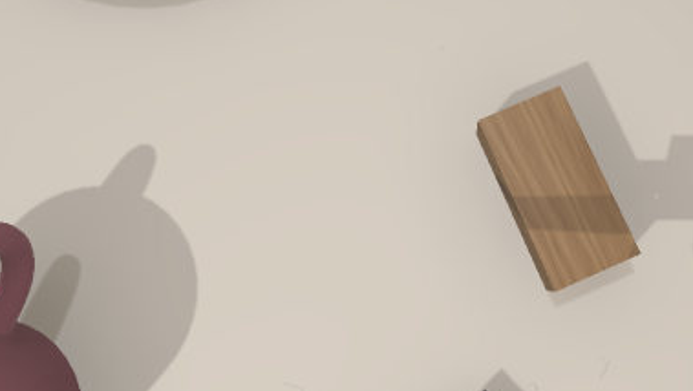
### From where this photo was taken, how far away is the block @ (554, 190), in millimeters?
238 mm

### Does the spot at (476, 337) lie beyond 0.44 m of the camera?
no

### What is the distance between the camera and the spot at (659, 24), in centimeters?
26.3 cm

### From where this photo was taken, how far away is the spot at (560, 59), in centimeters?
26.8 cm

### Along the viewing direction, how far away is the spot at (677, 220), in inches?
10.0 in

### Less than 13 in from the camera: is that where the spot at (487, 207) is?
yes

